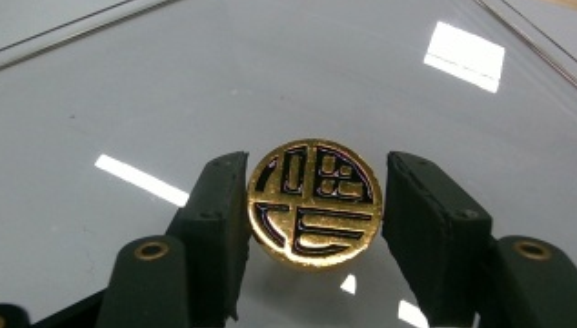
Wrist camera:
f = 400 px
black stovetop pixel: can't see any black stovetop
the spot at pixel column 517, row 31 camera range (meters): 0.168
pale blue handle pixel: not in this picture
3D dist the spot at pixel column 408, row 88 to the spot at pixel column 186, row 146 (meters): 0.088
